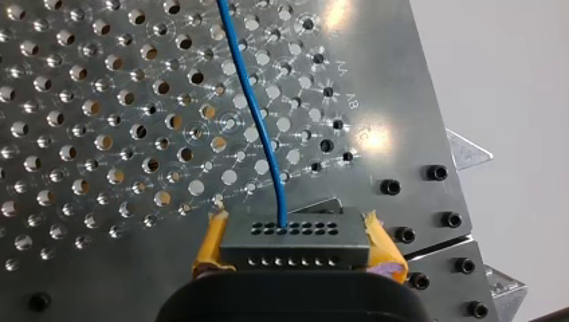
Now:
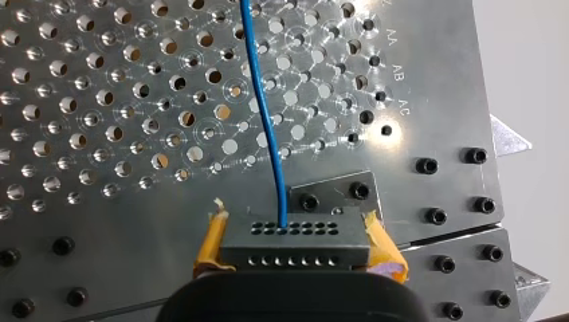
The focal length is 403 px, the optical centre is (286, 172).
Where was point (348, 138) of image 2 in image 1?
[311, 168]
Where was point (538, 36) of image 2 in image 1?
[488, 49]
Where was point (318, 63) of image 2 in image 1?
[274, 99]
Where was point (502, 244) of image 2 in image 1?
[473, 256]
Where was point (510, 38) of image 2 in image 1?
[461, 54]
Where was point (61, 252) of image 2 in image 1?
[38, 309]
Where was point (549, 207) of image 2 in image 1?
[519, 212]
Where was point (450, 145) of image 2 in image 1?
[410, 165]
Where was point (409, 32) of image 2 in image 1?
[359, 61]
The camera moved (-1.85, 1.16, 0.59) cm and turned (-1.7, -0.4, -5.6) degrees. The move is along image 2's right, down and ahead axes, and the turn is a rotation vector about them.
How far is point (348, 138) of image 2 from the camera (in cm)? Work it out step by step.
Match in image 1: (311, 168)
Lens distortion: small
Corrected for the turn = (311, 168) rotated by (1.7, 0.4, 5.6) degrees = (315, 159)
Shift in x = 315 - 348 = -33 px
Pixels from centre = 315 - 286 = 29 px
Depth = (focal length * move right - pixels from centre * move ahead) / shift = (403 * (-1.85) - 29 * 0.59) / (-33) = (-745.55 - 17.11) / (-33) = -762.66 / (-33) = 23.1 cm
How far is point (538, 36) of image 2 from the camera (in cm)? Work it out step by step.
Match in image 1: (488, 49)
Lens distortion: small
Corrected for the turn = (488, 49) rotated by (1.7, 0.4, 5.6) degrees = (505, 56)
Shift in x = 505 - 538 = -33 px
Pixels from centre = 505 - 286 = 219 px
Depth = (focal length * move right - pixels from centre * move ahead) / shift = (403 * (-1.85) - 219 * 0.59) / (-33) = (-745.55 - 129.21) / (-33) = -874.76 / (-33) = 26.5 cm
